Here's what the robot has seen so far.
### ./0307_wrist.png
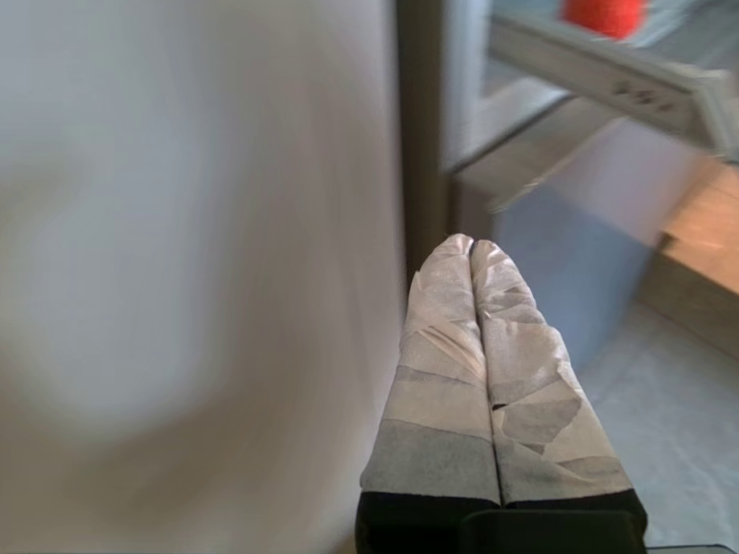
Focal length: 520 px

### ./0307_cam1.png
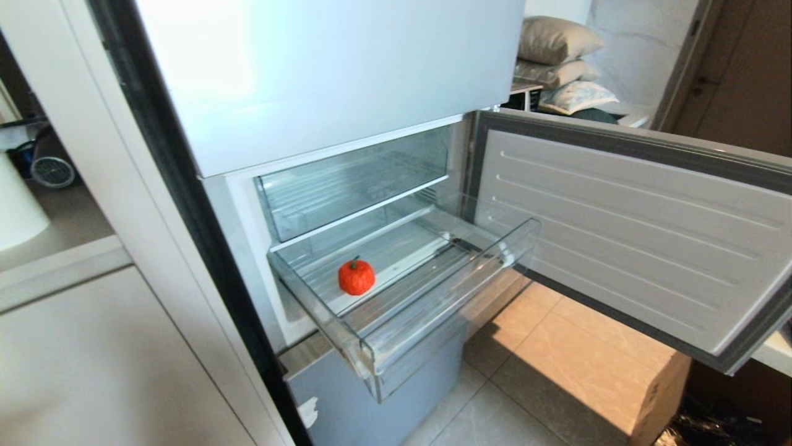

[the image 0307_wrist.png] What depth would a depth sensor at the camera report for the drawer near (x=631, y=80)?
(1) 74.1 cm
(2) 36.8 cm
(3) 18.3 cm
2
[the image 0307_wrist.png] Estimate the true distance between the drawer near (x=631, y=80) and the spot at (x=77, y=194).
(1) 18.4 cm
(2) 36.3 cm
2
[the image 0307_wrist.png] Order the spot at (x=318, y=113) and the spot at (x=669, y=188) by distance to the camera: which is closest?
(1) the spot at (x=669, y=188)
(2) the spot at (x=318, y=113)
2
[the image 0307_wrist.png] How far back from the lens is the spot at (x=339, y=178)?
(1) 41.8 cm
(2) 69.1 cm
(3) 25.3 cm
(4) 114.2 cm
1
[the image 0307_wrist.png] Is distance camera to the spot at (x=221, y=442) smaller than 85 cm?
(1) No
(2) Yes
2
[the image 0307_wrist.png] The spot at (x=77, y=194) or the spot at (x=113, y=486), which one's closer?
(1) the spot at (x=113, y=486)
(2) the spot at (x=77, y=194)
2
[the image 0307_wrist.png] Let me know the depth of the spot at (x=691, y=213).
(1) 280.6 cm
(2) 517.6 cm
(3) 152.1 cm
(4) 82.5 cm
3
